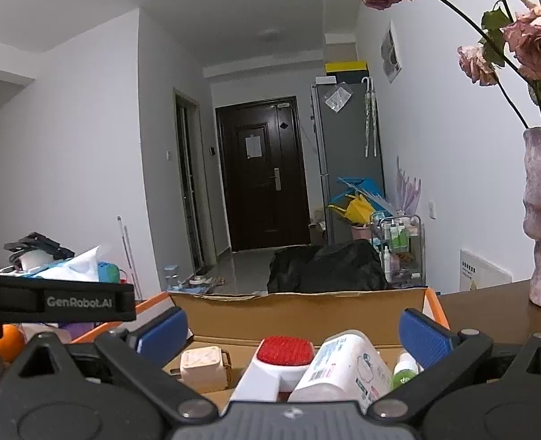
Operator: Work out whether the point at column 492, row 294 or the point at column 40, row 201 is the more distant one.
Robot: The point at column 40, row 201
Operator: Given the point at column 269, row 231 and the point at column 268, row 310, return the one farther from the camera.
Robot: The point at column 269, row 231
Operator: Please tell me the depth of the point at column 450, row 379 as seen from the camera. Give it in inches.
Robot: ~2.4 inches
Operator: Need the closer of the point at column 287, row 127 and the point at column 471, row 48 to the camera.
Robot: The point at column 471, row 48
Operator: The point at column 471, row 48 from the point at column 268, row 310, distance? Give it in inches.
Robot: ~17.4 inches
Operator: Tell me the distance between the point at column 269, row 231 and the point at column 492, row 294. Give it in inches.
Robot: ~167.6 inches
